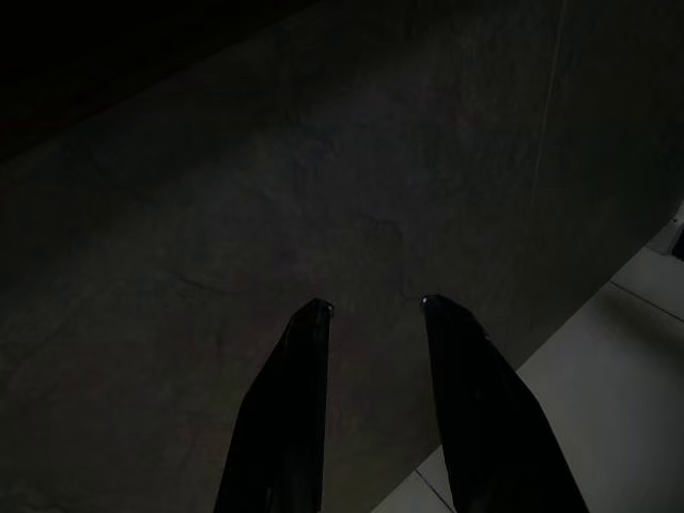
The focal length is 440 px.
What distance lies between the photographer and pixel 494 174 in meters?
0.348

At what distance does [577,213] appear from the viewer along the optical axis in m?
0.517

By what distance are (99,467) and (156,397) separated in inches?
2.13

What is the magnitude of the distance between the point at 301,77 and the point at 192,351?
0.524ft

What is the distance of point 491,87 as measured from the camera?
284 mm

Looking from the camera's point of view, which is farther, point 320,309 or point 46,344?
point 46,344

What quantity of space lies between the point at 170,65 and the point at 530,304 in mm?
564

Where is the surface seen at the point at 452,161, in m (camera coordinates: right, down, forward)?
(0.077, -0.066, 0.302)

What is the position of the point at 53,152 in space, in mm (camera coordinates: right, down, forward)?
(-103, -37, 154)

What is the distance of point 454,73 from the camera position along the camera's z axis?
0.835 ft

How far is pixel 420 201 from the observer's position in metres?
0.305

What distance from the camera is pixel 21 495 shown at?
0.228 meters

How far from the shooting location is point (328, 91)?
0.209m

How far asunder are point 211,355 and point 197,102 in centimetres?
14.9

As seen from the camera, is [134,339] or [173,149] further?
[134,339]

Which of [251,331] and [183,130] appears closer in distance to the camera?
[183,130]

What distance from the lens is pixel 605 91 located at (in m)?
0.391

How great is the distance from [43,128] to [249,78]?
0.079 meters

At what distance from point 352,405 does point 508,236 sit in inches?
8.87

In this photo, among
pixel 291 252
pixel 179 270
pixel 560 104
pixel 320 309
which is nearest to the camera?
pixel 320 309

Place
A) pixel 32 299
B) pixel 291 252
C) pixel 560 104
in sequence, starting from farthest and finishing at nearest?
pixel 560 104, pixel 291 252, pixel 32 299

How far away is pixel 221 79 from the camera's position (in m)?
0.176

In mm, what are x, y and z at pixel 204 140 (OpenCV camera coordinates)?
(-59, -49, 185)
